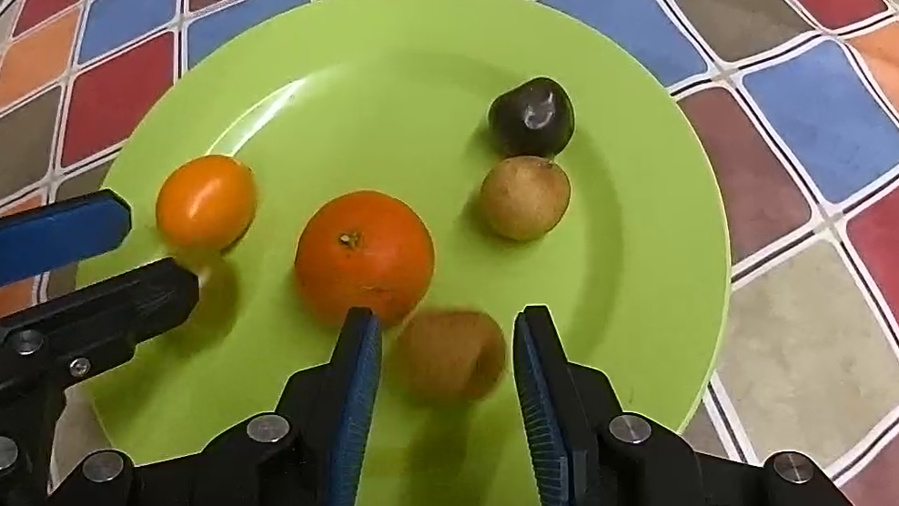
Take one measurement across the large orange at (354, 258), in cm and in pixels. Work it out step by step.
True size: about 3.9 cm
Endpoints: (295, 259), (433, 257)
Size in the image = sqrt((433 - 295)^2 + (259 - 257)^2) = 138 px
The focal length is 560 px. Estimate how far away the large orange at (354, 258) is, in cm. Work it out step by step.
Distance = focal length * true size / size in the image = 560 * 3.9 / 138 = 15.8 cm
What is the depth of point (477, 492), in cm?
12.8
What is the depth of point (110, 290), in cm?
10.7
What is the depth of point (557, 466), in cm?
7.8
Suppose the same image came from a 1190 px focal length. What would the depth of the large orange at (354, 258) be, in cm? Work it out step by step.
Distance = focal length * true size / size in the image = 1190 * 3.9 / 138 = 33.6 cm
